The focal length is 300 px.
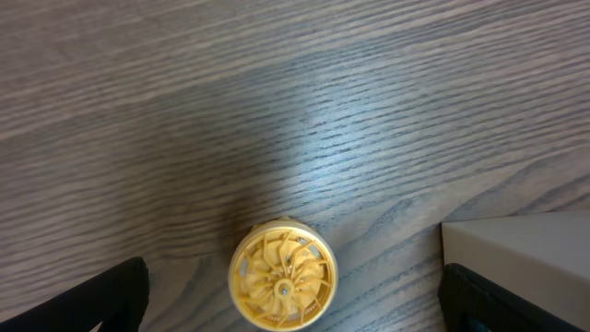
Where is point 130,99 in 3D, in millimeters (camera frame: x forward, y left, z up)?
(160, 89, 37)

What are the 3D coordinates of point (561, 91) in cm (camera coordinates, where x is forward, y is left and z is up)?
(17.1, -15.4, 4.4)

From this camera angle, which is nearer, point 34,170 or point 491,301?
point 491,301

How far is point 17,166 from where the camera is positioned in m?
0.157

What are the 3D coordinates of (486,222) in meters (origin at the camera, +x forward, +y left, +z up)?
(0.161, -0.103, -0.030)

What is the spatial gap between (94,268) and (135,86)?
101 mm

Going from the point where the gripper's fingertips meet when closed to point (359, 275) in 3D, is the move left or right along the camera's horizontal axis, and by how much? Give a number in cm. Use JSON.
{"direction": "right", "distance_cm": 3.6}

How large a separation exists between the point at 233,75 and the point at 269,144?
0.139ft

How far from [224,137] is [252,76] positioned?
0.037 meters

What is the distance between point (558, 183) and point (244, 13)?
20.3 centimetres

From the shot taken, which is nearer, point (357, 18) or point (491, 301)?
point (491, 301)

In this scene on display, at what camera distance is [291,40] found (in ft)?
0.537

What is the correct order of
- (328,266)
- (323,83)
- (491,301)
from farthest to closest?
(323,83)
(328,266)
(491,301)

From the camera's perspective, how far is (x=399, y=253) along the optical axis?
16.8 cm

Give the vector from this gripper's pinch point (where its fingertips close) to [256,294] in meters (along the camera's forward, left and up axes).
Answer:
(0.046, 0.018, -0.027)

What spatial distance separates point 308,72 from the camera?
0.539 ft

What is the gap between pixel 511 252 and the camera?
11.7 centimetres

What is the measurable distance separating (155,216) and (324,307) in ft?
0.329

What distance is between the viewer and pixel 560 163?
0.563ft

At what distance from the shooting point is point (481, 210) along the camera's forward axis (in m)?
0.170

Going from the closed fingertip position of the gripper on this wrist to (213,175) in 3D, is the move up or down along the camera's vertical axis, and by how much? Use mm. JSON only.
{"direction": "up", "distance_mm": 29}

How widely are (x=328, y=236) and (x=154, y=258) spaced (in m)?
0.096

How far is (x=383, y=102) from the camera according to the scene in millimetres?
167

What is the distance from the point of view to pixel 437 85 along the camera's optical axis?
0.551 feet

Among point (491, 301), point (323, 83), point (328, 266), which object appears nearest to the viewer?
point (491, 301)

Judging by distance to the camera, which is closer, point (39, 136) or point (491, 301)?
point (491, 301)

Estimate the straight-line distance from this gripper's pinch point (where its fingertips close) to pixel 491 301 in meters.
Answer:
0.054
